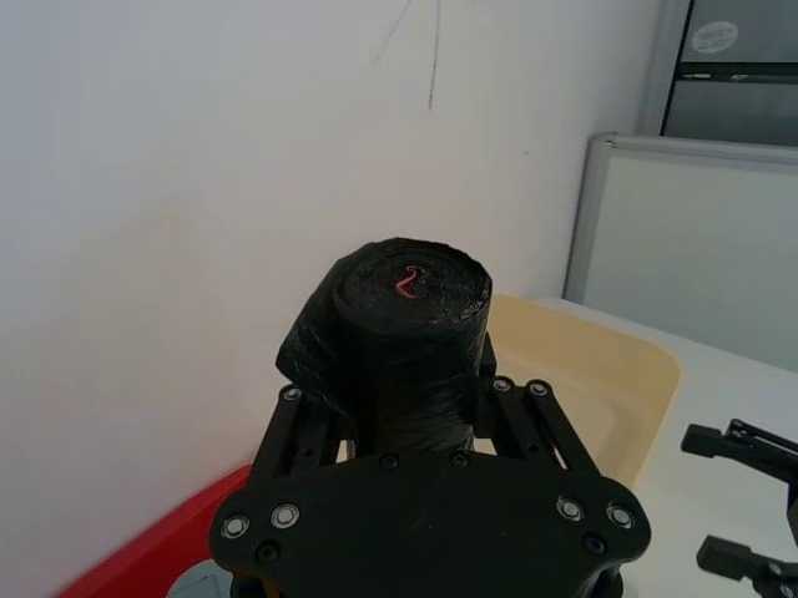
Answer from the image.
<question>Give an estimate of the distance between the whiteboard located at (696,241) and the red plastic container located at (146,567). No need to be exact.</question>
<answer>~0.79 meters</answer>
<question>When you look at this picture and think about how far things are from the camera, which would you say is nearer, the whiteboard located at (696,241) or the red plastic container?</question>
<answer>the red plastic container</answer>
